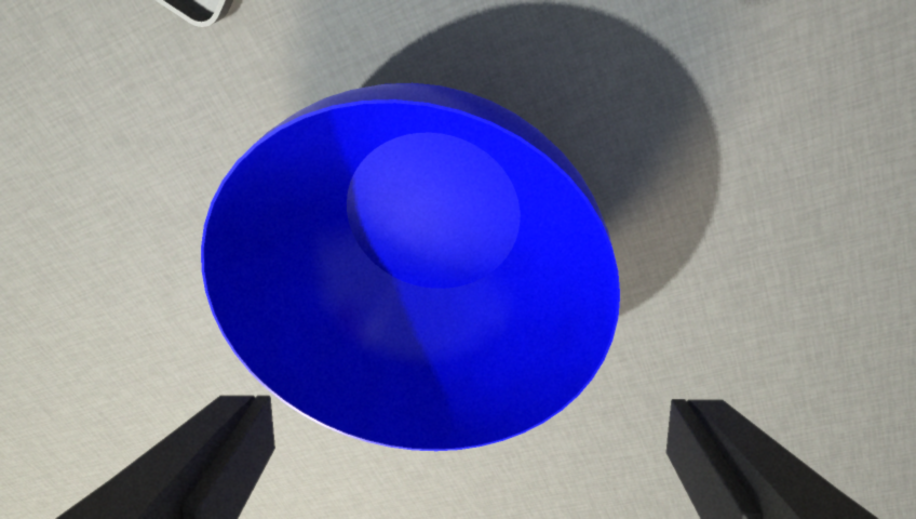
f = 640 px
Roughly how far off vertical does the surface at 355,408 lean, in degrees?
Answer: approximately 6°
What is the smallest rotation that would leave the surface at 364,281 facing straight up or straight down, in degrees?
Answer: approximately 40°
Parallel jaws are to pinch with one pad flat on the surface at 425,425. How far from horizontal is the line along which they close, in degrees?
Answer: approximately 6°
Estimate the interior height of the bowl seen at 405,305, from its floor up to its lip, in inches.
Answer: approximately 2.8in
